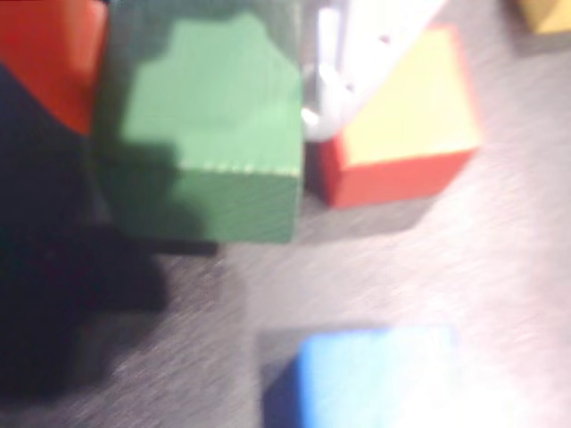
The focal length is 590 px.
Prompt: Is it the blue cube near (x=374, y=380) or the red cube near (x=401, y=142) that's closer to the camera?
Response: That would be the blue cube.

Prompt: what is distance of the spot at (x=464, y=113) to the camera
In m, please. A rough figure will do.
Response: About 0.13m.

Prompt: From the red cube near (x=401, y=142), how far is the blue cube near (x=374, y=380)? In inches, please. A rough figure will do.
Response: Estimated: 2in.

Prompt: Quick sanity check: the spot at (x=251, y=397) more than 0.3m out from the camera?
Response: No.

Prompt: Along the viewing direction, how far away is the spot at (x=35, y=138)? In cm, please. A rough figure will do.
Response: Somewhere near 14cm.

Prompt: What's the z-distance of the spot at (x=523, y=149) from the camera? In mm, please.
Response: Close to 155mm.

